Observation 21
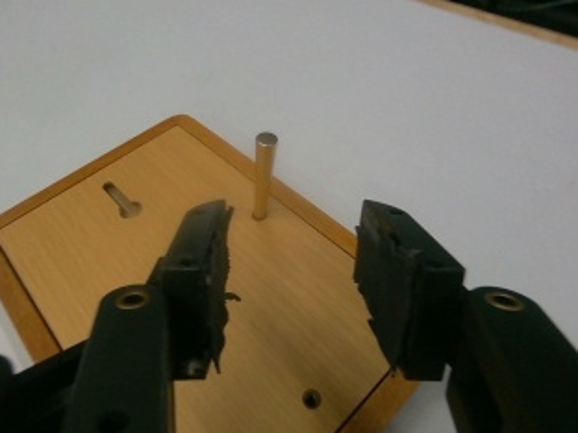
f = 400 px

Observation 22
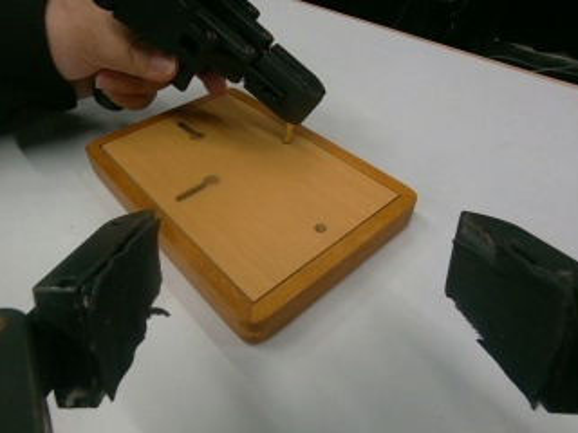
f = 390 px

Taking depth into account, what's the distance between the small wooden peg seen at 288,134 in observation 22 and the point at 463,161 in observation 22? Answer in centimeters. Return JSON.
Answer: {"value_cm": 12.3}
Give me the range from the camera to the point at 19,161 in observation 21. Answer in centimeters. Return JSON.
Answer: {"value_cm": 22.6}
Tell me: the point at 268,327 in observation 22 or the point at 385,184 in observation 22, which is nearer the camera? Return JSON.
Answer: {"value": "point at 268,327 in observation 22"}
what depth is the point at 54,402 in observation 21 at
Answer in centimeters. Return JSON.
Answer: {"value_cm": 6.2}
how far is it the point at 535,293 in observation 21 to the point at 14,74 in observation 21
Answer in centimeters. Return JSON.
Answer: {"value_cm": 35.7}
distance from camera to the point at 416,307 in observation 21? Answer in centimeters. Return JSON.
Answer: {"value_cm": 7.6}
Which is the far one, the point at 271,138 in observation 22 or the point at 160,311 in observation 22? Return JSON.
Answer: {"value": "point at 271,138 in observation 22"}
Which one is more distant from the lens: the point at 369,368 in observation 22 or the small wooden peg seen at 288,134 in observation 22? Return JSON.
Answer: {"value": "small wooden peg seen at 288,134 in observation 22"}
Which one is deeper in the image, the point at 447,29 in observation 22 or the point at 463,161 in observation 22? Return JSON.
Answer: {"value": "point at 447,29 in observation 22"}
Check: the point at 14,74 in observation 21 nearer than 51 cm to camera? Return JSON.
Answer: {"value": true}
